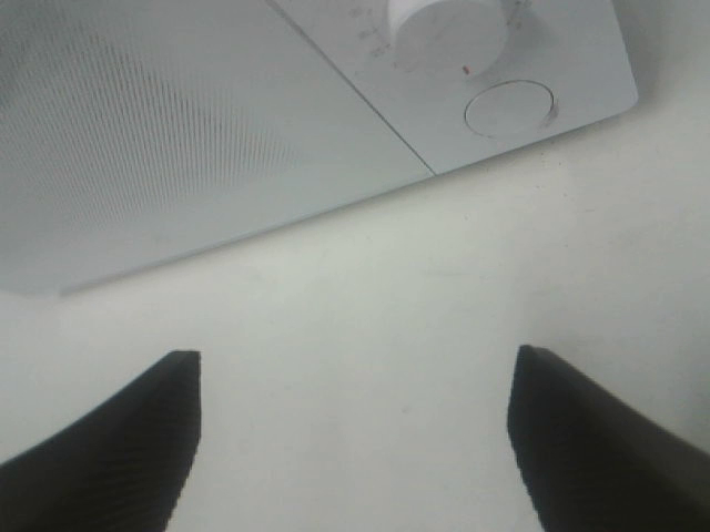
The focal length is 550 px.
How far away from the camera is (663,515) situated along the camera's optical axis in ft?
0.22

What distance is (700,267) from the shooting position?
213mm

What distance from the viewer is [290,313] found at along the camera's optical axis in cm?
31.8

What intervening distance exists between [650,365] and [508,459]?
6.6 centimetres

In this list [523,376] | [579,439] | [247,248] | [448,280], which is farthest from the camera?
[247,248]

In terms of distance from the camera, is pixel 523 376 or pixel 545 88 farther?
pixel 545 88

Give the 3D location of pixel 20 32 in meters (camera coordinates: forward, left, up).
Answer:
(0.192, 0.115, 0.073)

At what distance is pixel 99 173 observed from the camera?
27.0 centimetres

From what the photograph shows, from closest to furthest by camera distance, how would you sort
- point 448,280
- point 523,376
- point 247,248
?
point 523,376 < point 448,280 < point 247,248

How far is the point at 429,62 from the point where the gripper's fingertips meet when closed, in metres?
0.11

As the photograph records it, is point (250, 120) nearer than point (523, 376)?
No

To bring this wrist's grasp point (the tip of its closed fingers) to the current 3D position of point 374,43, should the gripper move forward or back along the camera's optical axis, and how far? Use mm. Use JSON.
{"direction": "forward", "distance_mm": 77}

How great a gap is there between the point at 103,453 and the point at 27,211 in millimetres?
271

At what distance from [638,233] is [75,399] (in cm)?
37.5

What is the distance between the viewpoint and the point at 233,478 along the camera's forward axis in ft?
0.97

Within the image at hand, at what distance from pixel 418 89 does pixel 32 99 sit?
15.3 cm

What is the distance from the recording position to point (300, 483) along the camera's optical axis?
0.894ft

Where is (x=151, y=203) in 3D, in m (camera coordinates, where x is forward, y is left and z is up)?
(0.298, 0.109, 0.022)

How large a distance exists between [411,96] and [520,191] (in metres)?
0.08

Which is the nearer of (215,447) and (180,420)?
(180,420)

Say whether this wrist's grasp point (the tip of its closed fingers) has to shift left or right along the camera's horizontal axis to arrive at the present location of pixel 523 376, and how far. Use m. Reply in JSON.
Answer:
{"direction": "right", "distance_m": 0.034}

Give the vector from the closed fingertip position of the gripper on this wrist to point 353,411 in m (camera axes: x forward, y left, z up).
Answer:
(0.151, 0.001, -0.051)

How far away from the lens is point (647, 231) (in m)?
0.23

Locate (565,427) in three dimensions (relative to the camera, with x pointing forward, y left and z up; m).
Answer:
(0.095, -0.036, -0.031)

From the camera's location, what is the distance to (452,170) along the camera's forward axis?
0.29 meters

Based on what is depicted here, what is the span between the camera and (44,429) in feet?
1.33

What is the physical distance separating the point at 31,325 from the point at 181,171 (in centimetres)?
29.6
